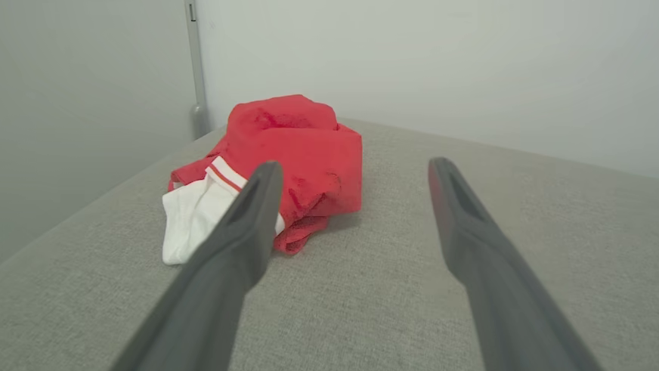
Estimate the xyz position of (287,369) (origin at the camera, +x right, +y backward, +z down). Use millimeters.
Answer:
(-25, -237, 110)

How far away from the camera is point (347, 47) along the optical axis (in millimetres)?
706

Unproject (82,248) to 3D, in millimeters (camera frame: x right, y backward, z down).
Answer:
(-202, -329, 51)

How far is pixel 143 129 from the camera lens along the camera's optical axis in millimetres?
756

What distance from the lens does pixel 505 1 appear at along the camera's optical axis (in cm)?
56.3

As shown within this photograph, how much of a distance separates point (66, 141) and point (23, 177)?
0.258 ft

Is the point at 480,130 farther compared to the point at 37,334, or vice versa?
the point at 480,130

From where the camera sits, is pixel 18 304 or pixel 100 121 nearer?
pixel 18 304

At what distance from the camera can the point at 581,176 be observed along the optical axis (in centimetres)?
42.2

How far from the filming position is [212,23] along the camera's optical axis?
0.790 meters

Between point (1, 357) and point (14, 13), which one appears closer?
point (1, 357)

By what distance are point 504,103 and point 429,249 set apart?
1.512 feet

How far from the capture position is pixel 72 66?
23.45 inches

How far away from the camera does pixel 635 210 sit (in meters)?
0.357

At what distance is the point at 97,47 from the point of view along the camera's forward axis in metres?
0.622

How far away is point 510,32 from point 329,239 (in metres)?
0.509

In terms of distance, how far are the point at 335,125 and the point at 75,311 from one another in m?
0.248

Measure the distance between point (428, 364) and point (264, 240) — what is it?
191mm

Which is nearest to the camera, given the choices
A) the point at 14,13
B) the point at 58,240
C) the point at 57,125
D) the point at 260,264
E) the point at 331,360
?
the point at 260,264

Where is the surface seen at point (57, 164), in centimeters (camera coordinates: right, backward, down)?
(-42.7, -62.0, -3.5)

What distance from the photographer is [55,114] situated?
0.596 metres

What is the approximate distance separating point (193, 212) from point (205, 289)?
0.818 ft

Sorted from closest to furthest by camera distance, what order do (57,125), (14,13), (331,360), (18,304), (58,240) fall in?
(331,360) → (18,304) → (58,240) → (14,13) → (57,125)
